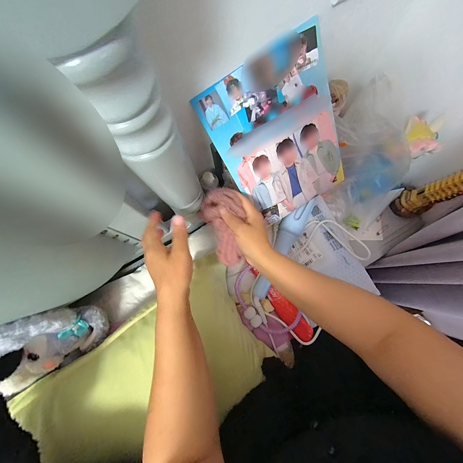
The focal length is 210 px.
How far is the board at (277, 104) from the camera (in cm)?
37.9
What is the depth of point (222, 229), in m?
0.377
